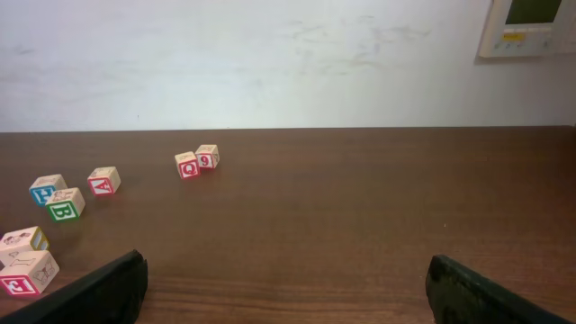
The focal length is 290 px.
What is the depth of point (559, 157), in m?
0.49
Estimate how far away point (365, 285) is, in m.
0.28
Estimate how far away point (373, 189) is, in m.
0.42
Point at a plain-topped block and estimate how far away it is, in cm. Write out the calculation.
Location: (104, 176)
Edge pixels: (102, 167), (105, 195)
Span in the image = √((105 − 102)² + (195 − 167)²) = 28 px
Real span ≈ 4.2 cm
Distance = focal length × real span / span in the image = 290 × 4.2 / 28 = 43.5 cm
